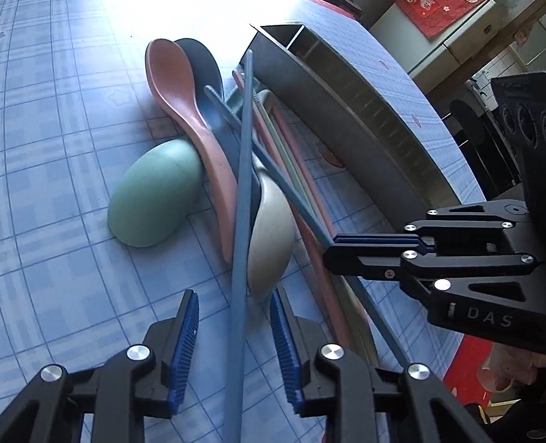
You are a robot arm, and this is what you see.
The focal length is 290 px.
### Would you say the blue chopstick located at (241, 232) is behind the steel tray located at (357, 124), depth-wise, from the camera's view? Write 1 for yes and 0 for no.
0

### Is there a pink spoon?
Yes, there is a pink spoon in the photo.

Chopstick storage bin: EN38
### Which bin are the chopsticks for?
The chopsticks go in bin EN38.

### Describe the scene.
Several colored spoons and chopsticks lie on a table covered with a checked cloth, beside a long metal container. Black gripper fingers reach in from the bottom and right edges, and one on the right is close to a blue chopstick.

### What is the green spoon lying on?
The checked tablecloth.

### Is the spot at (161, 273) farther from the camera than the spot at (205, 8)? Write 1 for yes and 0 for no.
0

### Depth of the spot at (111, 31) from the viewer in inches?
about 6.6 inches

